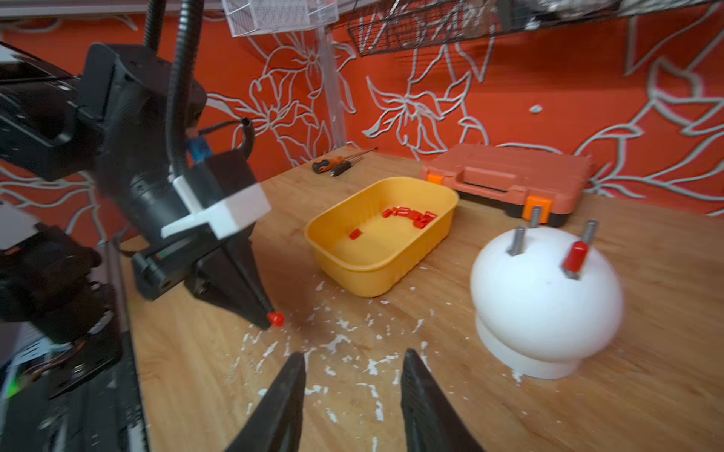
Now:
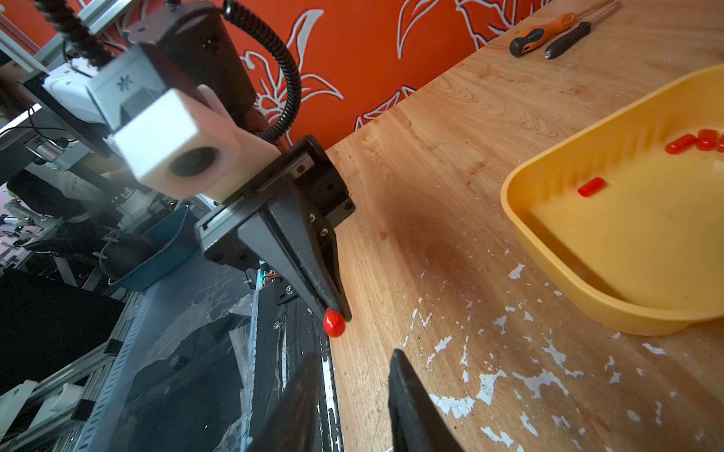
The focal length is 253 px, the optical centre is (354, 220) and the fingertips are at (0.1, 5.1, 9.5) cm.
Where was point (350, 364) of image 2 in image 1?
[171, 409]
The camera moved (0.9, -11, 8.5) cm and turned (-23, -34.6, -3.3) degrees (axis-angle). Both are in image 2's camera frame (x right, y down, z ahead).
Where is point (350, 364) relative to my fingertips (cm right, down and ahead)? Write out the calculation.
Match in image 1: (171, 409)
Lens distortion: small
Without the rotation = (171, 409) rotated by (23, 34.6, 3.3) degrees = (357, 258)
Shift in y = 258 - 364 = -106 px
Pixels from centre = 258 - 220 = 38 px
Depth = (focal length * move down - pixels from centre * move ahead) / shift = (253 * (-11) - 38 * 8.5) / (-106) = (-2783 - 323) / (-106) = -3106 / (-106) = 29.3 cm
Right of the camera: about -0.4 cm
Down from the camera: about 15.6 cm
Offset = (right, down, depth) - fingertips = (-0.4, 15.6, 29.3) - (0.1, 5.1, 9.5) = (-0.5, 10.5, 19.8) cm
Between the fingers? no
